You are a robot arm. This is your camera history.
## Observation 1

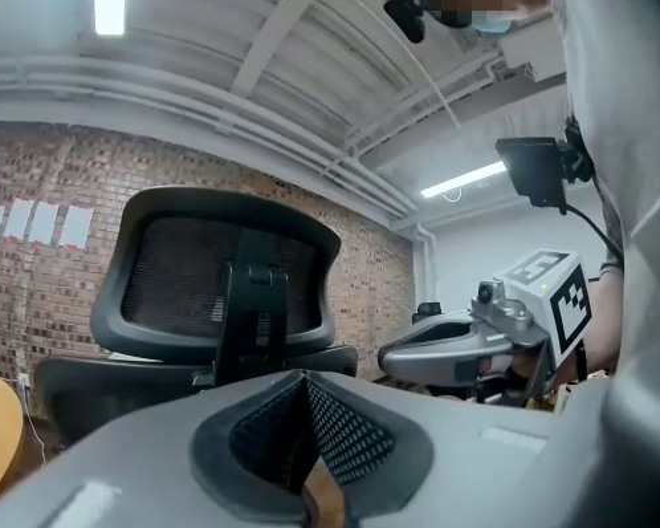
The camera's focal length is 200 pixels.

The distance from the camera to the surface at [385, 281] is 2.9 m.
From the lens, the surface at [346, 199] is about 2.6 m away.
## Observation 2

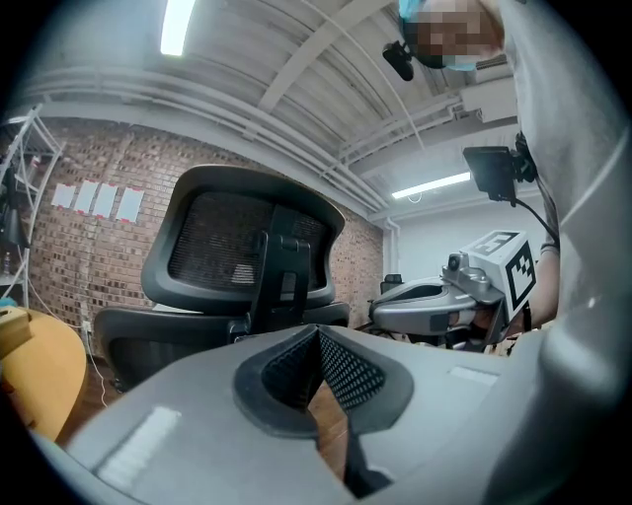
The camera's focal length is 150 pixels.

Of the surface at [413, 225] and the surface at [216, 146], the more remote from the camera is the surface at [413, 225].
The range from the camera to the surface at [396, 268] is 3.1 m.
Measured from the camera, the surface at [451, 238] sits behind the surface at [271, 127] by 0.9 m.
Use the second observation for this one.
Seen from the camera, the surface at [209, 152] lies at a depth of 1.2 m.
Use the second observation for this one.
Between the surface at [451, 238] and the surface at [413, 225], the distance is 0.9 m.
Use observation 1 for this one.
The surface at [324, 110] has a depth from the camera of 1.8 m.
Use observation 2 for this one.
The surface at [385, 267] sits 3.5 m from the camera.
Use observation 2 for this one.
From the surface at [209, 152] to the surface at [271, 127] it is 0.8 m.
